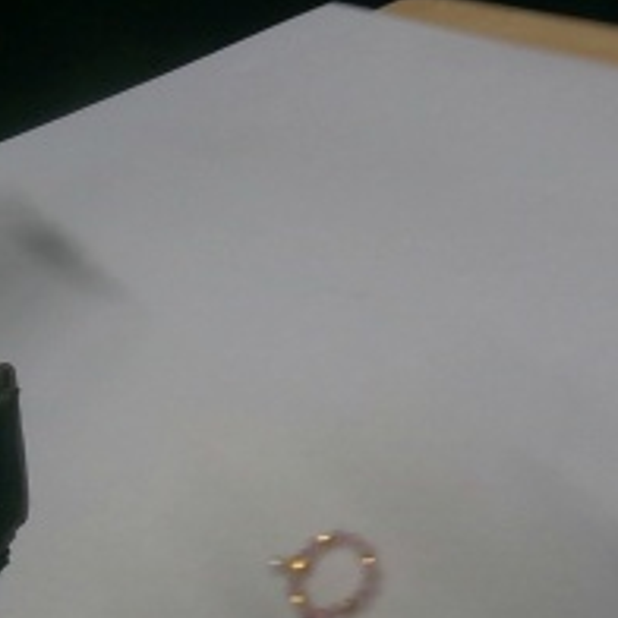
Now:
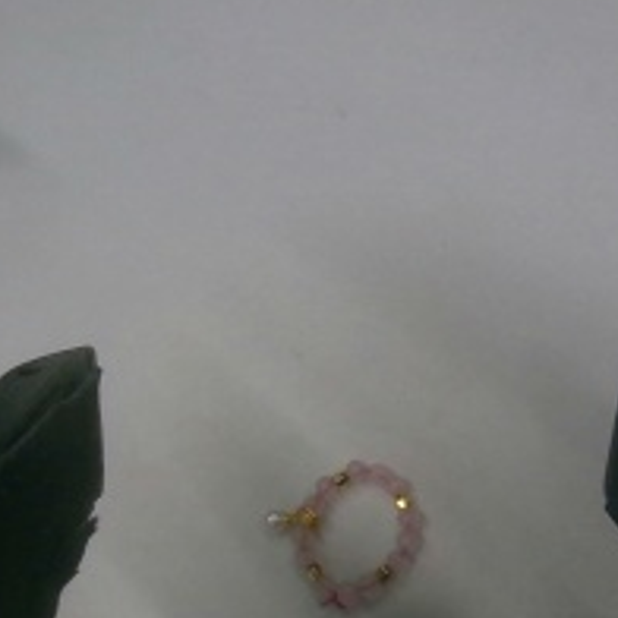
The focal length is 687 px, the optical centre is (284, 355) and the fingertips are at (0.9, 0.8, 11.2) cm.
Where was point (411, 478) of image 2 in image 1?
[379, 544]
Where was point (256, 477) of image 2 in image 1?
[265, 533]
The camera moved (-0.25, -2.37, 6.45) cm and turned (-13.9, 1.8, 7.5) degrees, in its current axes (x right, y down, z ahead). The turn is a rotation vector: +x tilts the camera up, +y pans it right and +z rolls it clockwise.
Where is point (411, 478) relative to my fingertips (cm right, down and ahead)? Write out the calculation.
In image 1: (379, 544)
Lens distortion: small
Without the rotation = (379, 544) rotated by (13.9, -1.8, -7.5) degrees = (367, 361)
Shift in y = 361 - 478 = -117 px
Pixels from centre = 361 - 355 = 6 px
Depth = (focal length * move down - pixels from centre * move ahead) / shift = (687 * (-2.37) - 6 * 6.45) / (-117) = (-1628.19 - 38.7) / (-117) = -1666.89 / (-117) = 14.2 cm
Right of the camera = (x - centre x) * depth / focal length = (411 - 284) * 14.2 / 687 = 2.6 cm
Down from the camera = (y - centre y) * depth / focal length = (478 - 355) * 14.2 / 687 = 2.5 cm
Offset = (right, down, depth) - fingertips = (2.6, 2.5, 14.2) - (0.9, 0.8, 11.2) = (1.7, 1.7, 3.0) cm
Is that point where the fingertips would close? no
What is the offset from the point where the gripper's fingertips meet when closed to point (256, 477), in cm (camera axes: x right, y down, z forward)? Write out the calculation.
In image 1: (265, 533)
Lens distortion: small
Without the rotation = (265, 533) rotated by (13.9, -1.8, -7.5) degrees = (256, 365)
Shift in y = 365 - 477 = -112 px
Pixels from centre = 365 - 355 = 10 px
Depth = (focal length * move down - pixels from centre * move ahead) / shift = (687 * (-2.37) - 10 * 6.45) / (-112) = (-1628.19 - 64.5) / (-112) = -1692.69 / (-112) = 15.1 cm
Right of the camera = (x - centre x) * depth / focal length = (256 - 284) * 15.1 / 687 = -0.6 cm
Down from the camera = (y - centre y) * depth / focal length = (477 - 355) * 15.1 / 687 = 2.7 cm
Offset = (right, down, depth) - fingertips = (-0.6, 2.7, 15.1) - (0.9, 0.8, 11.2) = (-1.5, 1.9, 3.9) cm
Is that point where the fingertips would close? no
